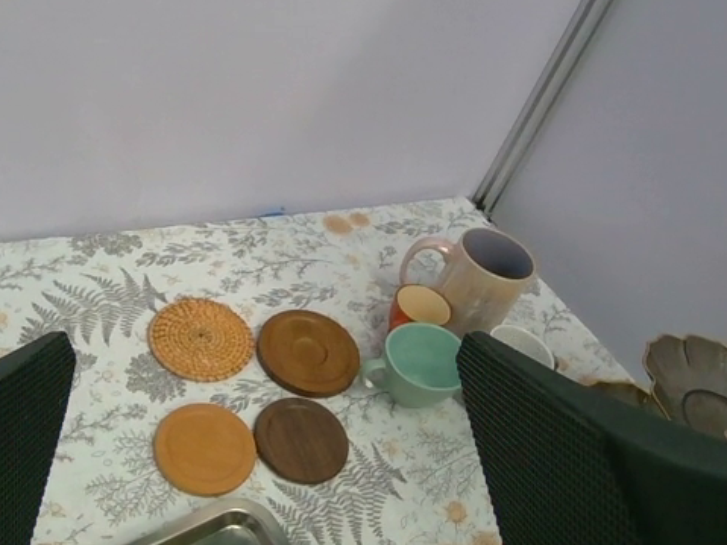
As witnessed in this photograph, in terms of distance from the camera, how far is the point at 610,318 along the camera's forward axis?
93.8 cm

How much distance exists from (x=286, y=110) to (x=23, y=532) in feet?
2.182

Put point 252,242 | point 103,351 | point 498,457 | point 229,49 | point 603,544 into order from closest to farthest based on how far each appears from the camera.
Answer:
point 603,544
point 498,457
point 103,351
point 229,49
point 252,242

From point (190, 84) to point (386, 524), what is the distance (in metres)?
0.460

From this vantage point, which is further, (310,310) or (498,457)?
(310,310)

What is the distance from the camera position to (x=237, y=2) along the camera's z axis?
2.001 feet

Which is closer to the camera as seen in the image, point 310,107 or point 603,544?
point 603,544

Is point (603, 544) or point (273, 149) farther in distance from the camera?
point (273, 149)

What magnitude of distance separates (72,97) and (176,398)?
0.302 m

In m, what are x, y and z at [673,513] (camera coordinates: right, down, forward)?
(0.034, 0.027, 0.079)

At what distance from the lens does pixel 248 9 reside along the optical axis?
2.039ft

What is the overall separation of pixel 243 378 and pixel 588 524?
563 millimetres

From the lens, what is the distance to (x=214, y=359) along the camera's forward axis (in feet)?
2.094

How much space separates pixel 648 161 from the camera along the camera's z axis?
2.822 ft

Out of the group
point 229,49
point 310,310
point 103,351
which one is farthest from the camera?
point 310,310

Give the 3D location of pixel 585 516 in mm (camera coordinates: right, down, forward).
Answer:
(31, 35, 99)

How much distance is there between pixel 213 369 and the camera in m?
0.627

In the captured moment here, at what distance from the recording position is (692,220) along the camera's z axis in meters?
0.832

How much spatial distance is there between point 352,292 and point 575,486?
0.685 m

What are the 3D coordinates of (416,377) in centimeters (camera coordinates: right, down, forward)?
(5.1, 10.6, 67.6)

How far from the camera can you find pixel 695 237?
0.833 meters

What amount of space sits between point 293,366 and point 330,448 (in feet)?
0.310

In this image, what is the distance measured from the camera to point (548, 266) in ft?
3.293
